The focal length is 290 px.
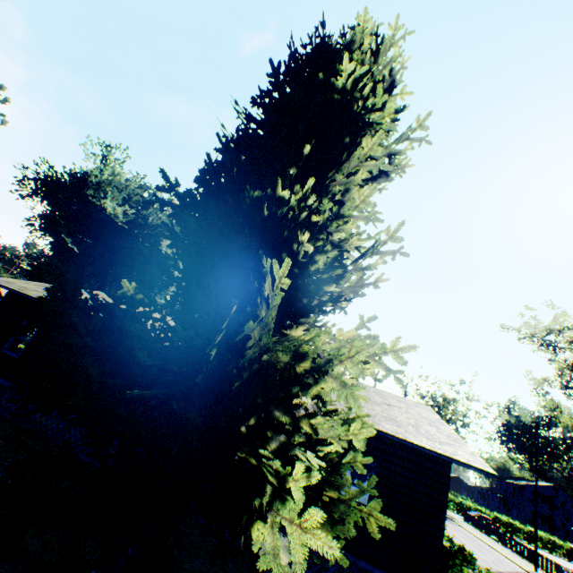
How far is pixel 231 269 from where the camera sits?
7004mm

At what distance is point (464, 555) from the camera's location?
9.50 metres

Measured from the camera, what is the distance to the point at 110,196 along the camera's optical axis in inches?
1140

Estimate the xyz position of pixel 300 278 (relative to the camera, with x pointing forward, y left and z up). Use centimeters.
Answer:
(674, -33, 18)

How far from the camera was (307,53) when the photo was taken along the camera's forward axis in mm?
10422

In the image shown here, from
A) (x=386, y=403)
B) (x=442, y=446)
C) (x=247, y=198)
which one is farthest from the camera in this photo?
(x=386, y=403)

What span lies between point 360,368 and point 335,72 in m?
9.44

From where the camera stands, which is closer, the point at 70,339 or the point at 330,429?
the point at 70,339

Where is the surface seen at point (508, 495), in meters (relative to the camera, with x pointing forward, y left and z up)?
(61.50, -47.76, -44.88)

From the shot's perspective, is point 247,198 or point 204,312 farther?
point 247,198

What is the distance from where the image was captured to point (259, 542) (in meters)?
4.10

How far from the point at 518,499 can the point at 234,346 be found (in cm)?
8296

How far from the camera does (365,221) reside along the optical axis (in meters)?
7.71

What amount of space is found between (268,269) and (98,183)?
1229 inches

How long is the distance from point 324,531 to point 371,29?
15.0 meters

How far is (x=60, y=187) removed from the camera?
82.0 feet

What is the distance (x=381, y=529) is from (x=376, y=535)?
4.89 metres

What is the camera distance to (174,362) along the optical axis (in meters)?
7.00

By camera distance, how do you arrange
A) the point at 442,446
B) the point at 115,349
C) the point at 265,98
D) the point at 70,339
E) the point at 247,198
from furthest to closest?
the point at 265,98, the point at 442,446, the point at 247,198, the point at 115,349, the point at 70,339

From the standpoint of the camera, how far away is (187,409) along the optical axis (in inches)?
174

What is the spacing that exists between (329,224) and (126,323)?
17.5 ft

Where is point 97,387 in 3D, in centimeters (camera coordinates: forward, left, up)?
(478, 316, -168)

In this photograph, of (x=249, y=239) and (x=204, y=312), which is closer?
(x=204, y=312)
